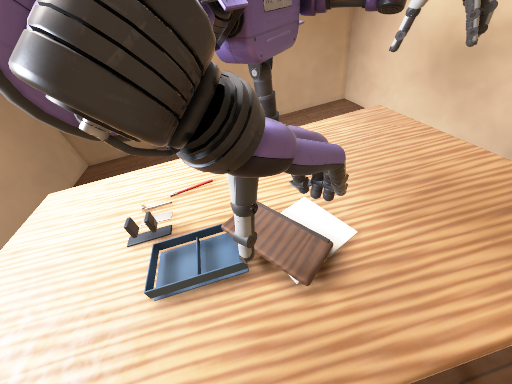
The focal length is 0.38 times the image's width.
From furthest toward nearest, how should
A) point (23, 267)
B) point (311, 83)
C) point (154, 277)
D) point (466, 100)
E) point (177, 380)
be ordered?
point (311, 83), point (466, 100), point (23, 267), point (154, 277), point (177, 380)

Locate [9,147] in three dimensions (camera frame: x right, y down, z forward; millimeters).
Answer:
(-2318, -419, 1958)

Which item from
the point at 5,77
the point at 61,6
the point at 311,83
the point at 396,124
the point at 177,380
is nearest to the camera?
the point at 61,6

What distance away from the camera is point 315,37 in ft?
8.62

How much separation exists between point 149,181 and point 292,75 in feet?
8.81

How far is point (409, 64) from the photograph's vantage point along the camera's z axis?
2041 mm

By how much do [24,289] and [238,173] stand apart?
739 mm

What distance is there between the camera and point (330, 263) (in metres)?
0.46

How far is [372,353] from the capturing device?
13.23 inches

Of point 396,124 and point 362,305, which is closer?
point 362,305

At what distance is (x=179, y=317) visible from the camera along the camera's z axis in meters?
0.43

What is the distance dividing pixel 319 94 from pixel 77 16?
3.45 metres

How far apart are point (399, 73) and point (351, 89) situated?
861 millimetres

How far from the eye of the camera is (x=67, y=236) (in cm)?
68.1

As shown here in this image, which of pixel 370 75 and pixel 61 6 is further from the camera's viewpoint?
pixel 370 75

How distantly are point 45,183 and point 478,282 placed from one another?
3.23 metres

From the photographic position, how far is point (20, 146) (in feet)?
6.77

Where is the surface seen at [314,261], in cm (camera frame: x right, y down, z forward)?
(12.1, 14.4, 43.2)

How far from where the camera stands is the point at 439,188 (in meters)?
0.57

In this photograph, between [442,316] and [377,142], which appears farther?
[377,142]

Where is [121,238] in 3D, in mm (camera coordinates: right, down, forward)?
(-408, 141, 631)

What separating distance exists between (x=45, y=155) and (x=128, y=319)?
286.9cm

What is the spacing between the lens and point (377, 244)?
47.5 centimetres
